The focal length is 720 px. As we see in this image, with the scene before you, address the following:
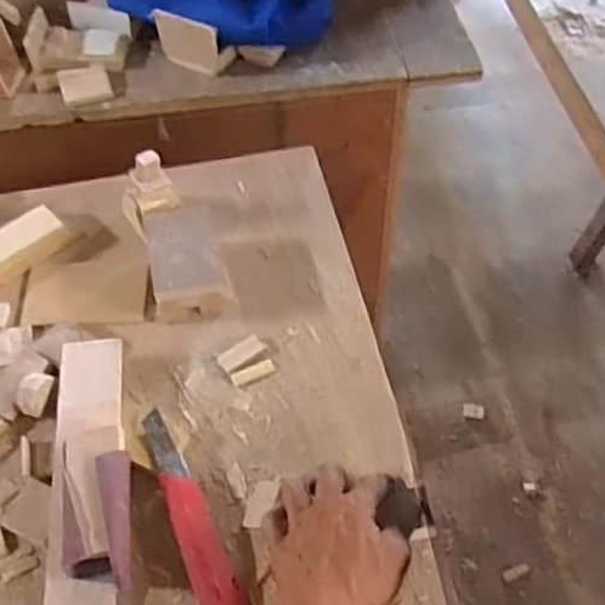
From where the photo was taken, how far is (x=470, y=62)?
0.855 m

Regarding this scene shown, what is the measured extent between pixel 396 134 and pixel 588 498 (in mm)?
820

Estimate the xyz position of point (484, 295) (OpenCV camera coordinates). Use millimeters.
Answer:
(411, -15, 1611)

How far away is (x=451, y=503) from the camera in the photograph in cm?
136.8

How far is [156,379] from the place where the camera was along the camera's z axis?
64.4cm

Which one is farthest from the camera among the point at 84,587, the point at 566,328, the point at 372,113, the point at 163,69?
the point at 566,328

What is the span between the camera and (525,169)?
1.862 metres

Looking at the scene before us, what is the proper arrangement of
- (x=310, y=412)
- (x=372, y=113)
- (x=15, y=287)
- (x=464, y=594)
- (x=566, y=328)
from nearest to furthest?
1. (x=310, y=412)
2. (x=15, y=287)
3. (x=372, y=113)
4. (x=464, y=594)
5. (x=566, y=328)

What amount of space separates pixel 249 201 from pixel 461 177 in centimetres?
116.4

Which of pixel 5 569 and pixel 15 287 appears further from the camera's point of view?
pixel 15 287

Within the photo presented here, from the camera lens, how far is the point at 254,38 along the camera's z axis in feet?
2.642

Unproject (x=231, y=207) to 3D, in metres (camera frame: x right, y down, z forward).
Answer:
(-0.073, -0.099, 0.755)

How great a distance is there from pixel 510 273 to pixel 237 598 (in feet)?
4.243

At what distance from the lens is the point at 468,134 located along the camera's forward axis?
190.2 centimetres

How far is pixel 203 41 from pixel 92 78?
5.29 inches

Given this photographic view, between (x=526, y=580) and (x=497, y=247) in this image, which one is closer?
(x=526, y=580)

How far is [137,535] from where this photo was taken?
55.5 centimetres

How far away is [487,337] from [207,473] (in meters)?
1.066

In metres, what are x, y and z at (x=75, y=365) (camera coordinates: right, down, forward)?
(-0.189, 0.053, 0.612)

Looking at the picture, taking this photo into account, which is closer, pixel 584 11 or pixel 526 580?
pixel 526 580

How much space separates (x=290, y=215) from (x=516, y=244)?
1.074 meters

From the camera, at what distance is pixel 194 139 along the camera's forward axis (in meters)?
0.931

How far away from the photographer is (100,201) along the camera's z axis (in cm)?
74.3
